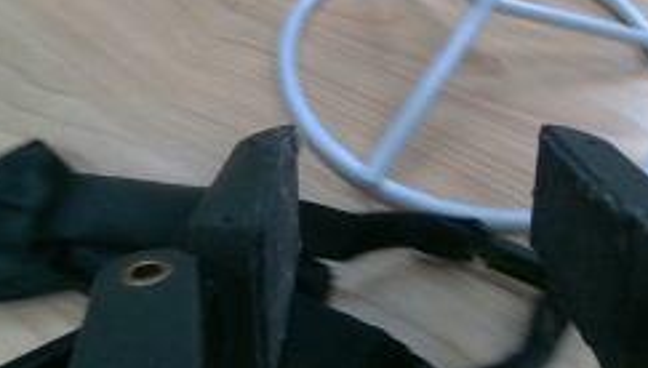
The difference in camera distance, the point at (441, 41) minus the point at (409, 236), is 6.1 cm.
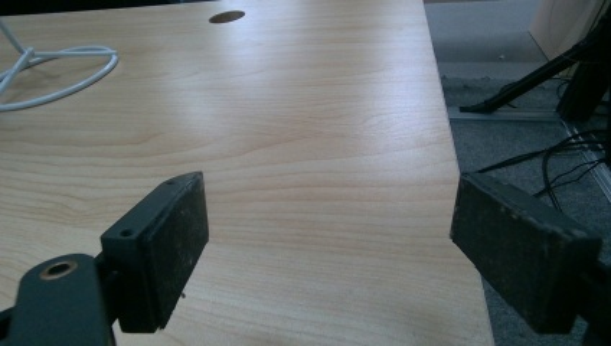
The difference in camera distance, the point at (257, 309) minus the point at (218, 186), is -5.4 cm.
